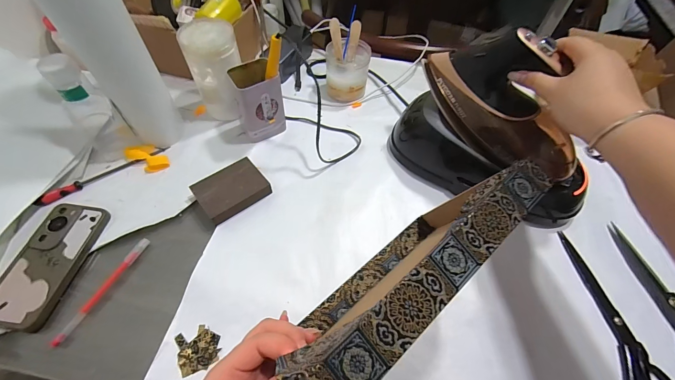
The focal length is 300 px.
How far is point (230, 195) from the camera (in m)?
0.44
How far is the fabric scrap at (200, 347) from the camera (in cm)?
34.9
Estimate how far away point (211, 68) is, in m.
0.48
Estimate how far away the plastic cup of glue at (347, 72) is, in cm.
58.9
